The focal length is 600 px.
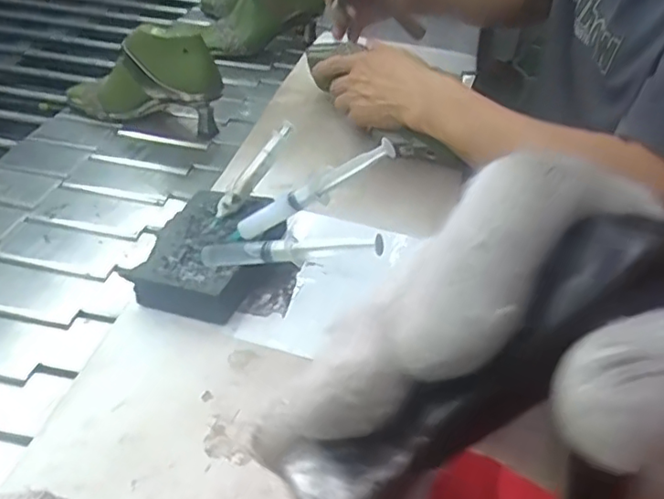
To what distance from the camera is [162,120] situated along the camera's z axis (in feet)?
2.809

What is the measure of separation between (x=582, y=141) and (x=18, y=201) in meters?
0.599

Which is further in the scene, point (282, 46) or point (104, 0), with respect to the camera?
point (104, 0)

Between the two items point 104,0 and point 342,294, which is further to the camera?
point 104,0

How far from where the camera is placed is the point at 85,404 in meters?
0.424

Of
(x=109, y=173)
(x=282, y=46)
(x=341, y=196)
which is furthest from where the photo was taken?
(x=282, y=46)

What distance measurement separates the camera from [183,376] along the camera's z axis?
1.441 feet

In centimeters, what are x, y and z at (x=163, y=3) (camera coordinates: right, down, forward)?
(-32.5, -48.1, 122.5)

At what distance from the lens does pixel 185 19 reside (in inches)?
45.90

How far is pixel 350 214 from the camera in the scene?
0.643 metres

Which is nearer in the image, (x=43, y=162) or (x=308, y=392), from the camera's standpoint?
(x=308, y=392)

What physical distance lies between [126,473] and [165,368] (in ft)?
0.273

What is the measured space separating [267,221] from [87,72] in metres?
0.626

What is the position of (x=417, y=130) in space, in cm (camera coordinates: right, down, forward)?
(9.3, -12.8, 64.0)

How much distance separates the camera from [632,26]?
62.0cm

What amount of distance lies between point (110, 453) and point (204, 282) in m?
0.140

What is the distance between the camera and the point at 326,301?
493mm

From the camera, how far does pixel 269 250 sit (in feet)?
1.487

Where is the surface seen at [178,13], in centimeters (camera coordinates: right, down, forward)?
(-28.9, -44.9, 119.0)

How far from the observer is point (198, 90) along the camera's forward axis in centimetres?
77.4

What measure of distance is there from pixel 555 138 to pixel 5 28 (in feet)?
3.281

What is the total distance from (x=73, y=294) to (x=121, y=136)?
31.1cm

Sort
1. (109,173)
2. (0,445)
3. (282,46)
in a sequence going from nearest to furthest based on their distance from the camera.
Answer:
(0,445)
(109,173)
(282,46)
